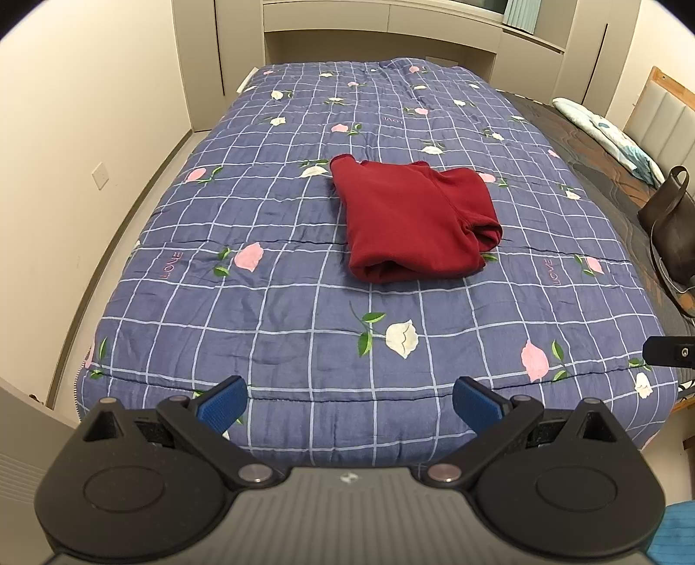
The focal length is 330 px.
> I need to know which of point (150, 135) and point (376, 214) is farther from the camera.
point (150, 135)
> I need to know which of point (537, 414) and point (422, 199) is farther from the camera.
point (422, 199)
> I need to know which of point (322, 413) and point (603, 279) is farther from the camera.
point (603, 279)
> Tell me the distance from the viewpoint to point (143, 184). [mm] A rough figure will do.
1317
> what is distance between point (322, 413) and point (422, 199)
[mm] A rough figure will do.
323
